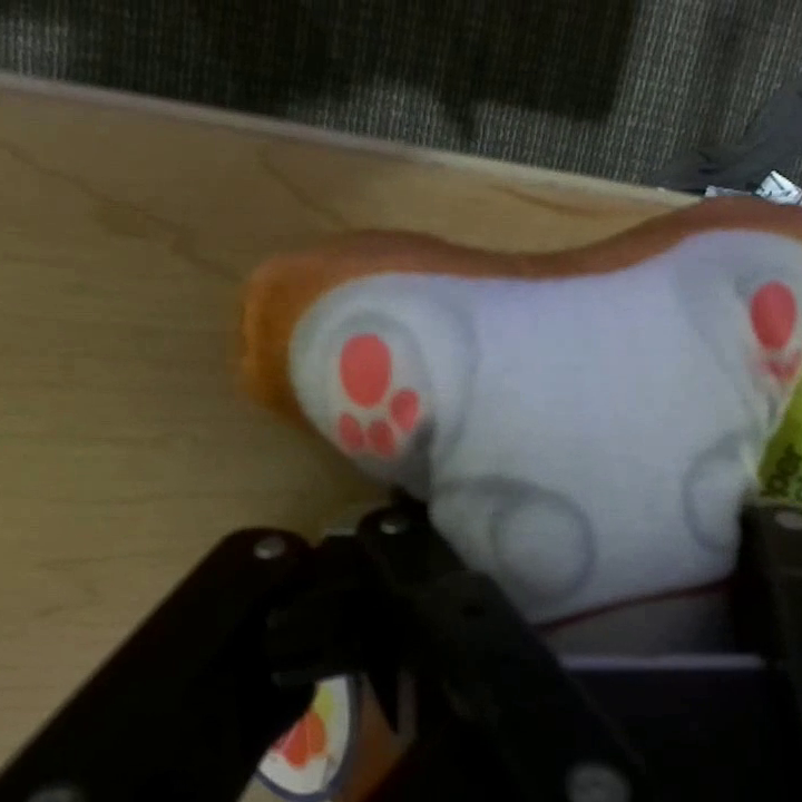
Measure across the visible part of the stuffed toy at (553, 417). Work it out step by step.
Real size ≈ 5.8 cm
Endpoints: (538, 253), (572, 616)
Size in pixels = √((572 - 538)² + (616 - 253)²) = 365 px
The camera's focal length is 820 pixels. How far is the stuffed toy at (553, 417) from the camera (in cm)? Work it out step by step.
Depth = focal length × real size / size in pixels = 820 × 5.8 / 365 = 13.0 cm
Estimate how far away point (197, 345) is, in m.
0.153
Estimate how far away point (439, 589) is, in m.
0.101
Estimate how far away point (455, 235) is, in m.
0.157
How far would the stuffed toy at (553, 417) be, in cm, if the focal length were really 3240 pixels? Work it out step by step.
Depth = focal length × real size / size in pixels = 3240 × 5.8 / 365 = 51.5 cm
